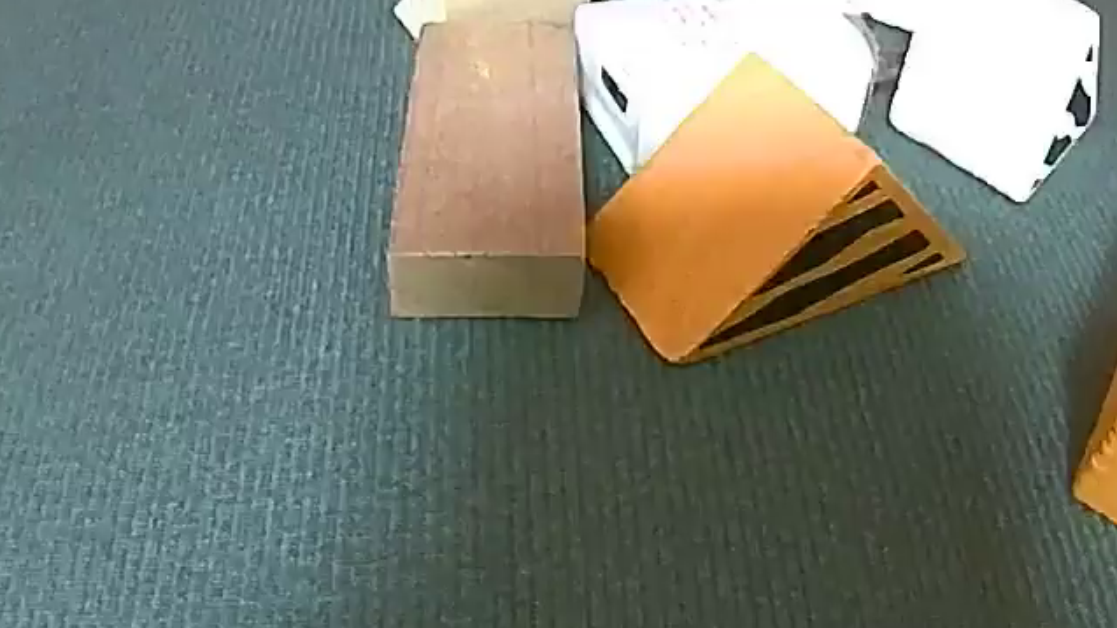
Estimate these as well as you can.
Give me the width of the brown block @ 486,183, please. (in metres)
0.026 metres
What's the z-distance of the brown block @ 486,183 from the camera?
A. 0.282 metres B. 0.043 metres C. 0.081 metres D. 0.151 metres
D
